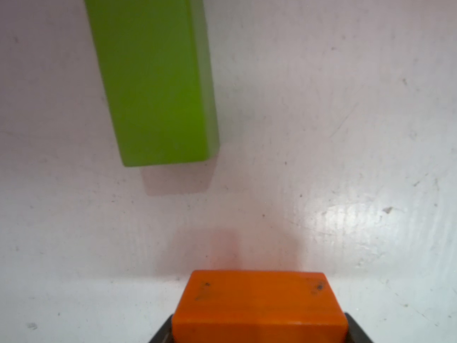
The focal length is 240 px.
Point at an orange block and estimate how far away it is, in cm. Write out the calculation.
Position in the image: (260, 326)
Edges: (172, 330), (346, 333)
Apparent size = sqrt((346 - 172)**2 + (333 - 330)**2) = 174 px
Actual size ~ 5.9 cm
Distance = focal length * actual size / apparent size = 240 * 5.9 / 174 = 8.1 cm
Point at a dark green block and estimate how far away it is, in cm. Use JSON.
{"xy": [147, 20], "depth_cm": 6.6}
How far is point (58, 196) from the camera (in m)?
0.111
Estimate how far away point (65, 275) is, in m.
0.123
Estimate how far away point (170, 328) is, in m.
0.083
